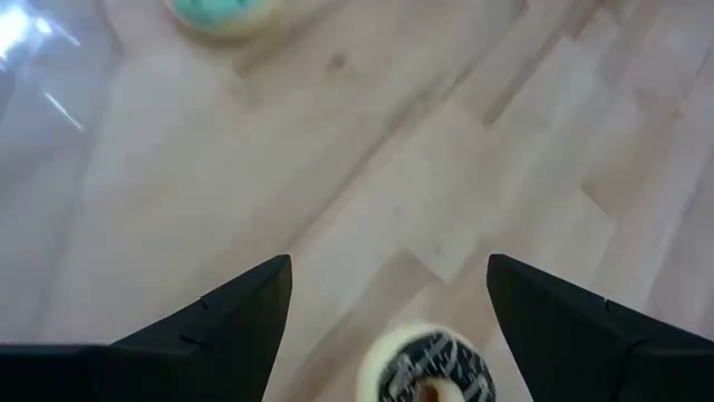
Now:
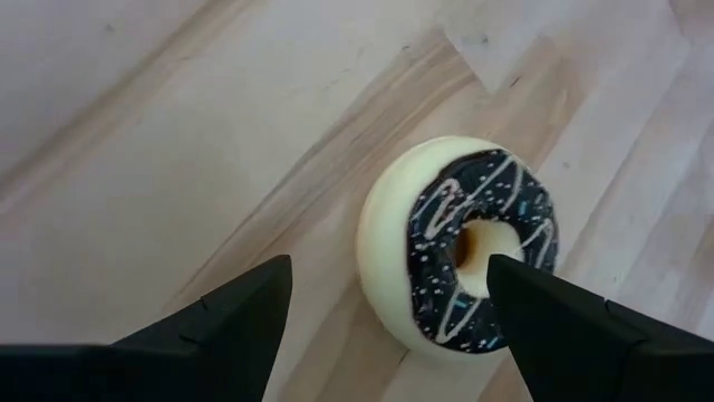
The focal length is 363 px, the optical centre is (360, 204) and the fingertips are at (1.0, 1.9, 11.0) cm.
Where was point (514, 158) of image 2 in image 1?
[450, 337]
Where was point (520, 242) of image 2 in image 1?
[464, 397]
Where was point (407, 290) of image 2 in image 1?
out of view
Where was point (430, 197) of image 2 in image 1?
[391, 369]
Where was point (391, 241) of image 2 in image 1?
[371, 399]
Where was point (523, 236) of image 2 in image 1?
[464, 392]
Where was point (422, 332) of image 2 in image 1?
out of view
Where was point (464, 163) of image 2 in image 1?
[414, 344]
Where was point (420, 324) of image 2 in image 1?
out of view
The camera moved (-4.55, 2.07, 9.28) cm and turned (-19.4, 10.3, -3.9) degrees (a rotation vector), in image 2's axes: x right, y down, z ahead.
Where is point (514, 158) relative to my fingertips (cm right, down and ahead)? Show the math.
In image 1: (450, 337)
Lens distortion: small
Corrected for the turn = (450, 337) rotated by (19.4, -10.3, 3.9) degrees = (375, 210)
Parallax in x = 375 − 514 = -139 px
Pixels from centre = 375 − 360 = 15 px
Depth = (focal length × move right − pixels from centre × move ahead) / parallax = (363 × (-4.55) − 15 × 9.28) / (-139) = (-1651.65 − 139.2) / (-139) = -1790.85 / (-139) = 12.9 cm
Right of the camera = (x − centre x) × depth / focal length = (514 − 360) × 12.9 / 363 = 5.5 cm
Down from the camera = (y − centre y) × depth / focal length = (158 − 204) × 12.9 / 363 = -1.6 cm
From the fingertips = (right, down, depth) − fingertips = (5.5, -1.6, 12.9) − (1.0, 1.9, 11.0) = (4.5, -3.5, 1.9) cm
If I closed now, would that point be between the fingertips? no
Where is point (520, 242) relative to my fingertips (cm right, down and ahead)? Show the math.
In image 1: (464, 397)
Lens distortion: small
Corrected for the turn = (464, 397) rotated by (19.4, -10.3, 3.9) degrees = (381, 259)
Parallax in x = 381 − 520 = -139 px
Pixels from centre = 381 − 360 = 21 px
Depth = (focal length × move right − pixels from centre × move ahead) / parallax = (363 × (-4.55) − 21 × 9.28) / (-139) = (-1651.65 − 194.88) / (-139) = -1846.53 / (-139) = 13.3 cm
Right of the camera = (x − centre x) × depth / focal length = (520 − 360) × 13.3 / 363 = 5.9 cm
Down from the camera = (y − centre y) × depth / focal length = (242 − 204) × 13.3 / 363 = 1.4 cm
From the fingertips = (right, down, depth) − fingertips = (5.9, 1.4, 13.3) − (1.0, 1.9, 11.0) = (4.9, -0.5, 2.3) cm
If I closed now, would that point be between the fingertips? no
